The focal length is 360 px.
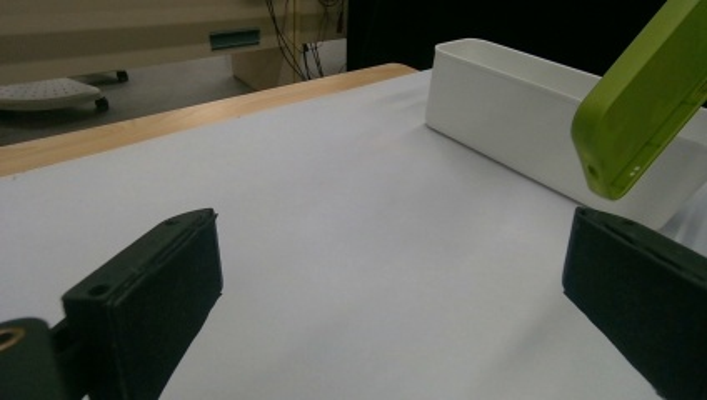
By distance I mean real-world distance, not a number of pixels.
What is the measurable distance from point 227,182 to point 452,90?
0.255m

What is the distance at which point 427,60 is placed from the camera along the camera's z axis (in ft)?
3.940

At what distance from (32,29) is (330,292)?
4.284 feet

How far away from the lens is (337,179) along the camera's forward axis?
1.130 feet

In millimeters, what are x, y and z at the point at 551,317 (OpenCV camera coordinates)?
(135, 81, 243)

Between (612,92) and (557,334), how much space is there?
0.153 meters

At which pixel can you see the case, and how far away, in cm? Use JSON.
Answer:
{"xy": [641, 100], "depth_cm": 17.6}

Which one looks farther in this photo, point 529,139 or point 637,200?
point 529,139

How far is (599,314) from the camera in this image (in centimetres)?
8.3

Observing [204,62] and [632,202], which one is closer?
[632,202]

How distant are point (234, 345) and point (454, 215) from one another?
0.206m

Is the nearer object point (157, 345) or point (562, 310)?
point (157, 345)

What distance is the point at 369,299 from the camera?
0.240 m

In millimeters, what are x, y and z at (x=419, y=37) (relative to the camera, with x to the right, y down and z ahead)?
(221, -533, 1187)

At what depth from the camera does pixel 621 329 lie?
3.03 inches

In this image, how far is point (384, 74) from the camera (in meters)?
0.641

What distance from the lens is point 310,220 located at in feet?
0.965

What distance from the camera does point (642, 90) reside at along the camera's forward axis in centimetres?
17.3
